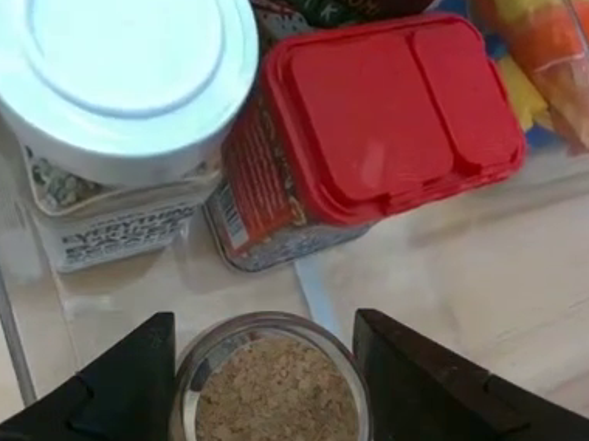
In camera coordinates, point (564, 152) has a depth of 227 mm.
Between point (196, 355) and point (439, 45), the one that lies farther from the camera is point (439, 45).
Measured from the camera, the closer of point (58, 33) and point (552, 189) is point (58, 33).
